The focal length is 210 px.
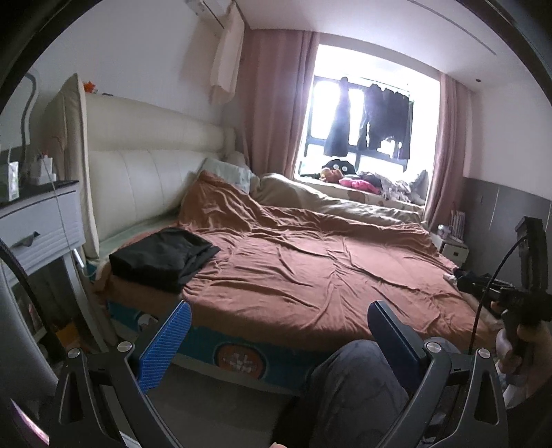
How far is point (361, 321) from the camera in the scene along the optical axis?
1.625 feet

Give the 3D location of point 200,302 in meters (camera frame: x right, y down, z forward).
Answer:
(-0.192, 0.160, 0.493)

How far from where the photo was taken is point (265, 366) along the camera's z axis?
0.51 m

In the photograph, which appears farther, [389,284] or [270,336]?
[389,284]

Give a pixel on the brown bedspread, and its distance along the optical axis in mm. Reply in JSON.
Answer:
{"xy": [310, 272], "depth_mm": 745}

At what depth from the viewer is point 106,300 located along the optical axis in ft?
1.66

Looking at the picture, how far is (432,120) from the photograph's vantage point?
1.77 m

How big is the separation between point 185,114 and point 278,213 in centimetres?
95.8

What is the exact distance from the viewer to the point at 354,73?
6.193 feet

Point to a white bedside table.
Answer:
[38, 221]

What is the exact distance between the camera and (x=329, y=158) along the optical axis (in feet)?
8.30

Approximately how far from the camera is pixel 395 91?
1869 millimetres

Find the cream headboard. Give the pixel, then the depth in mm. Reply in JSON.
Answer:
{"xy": [148, 162], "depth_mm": 875}

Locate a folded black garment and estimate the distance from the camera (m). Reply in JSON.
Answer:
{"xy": [162, 256], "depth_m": 0.556}

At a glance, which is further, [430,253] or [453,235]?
[453,235]

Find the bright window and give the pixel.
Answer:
(356, 118)

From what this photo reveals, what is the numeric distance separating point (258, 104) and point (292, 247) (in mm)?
1545

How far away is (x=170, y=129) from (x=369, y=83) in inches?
94.52

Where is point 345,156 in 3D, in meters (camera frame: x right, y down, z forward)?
(0.841, -1.011, 2.382)

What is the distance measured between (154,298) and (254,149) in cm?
176.4

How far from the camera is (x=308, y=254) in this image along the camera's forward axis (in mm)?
916

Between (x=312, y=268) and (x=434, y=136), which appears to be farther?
(x=434, y=136)

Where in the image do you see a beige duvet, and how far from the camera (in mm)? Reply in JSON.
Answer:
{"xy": [327, 200], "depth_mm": 1596}
